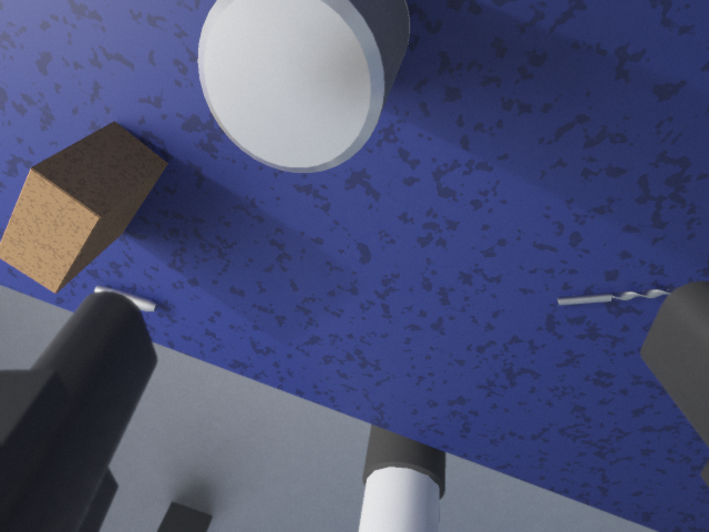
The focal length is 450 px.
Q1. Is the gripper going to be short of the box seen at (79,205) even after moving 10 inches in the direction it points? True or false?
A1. False

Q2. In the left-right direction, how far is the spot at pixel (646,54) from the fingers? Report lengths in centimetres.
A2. Right by 14.4 centimetres

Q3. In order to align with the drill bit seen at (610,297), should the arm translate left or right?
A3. Right

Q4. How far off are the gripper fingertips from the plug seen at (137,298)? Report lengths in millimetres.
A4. 369 millimetres

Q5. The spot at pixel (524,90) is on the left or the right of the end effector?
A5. Right

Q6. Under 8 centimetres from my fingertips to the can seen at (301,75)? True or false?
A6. False

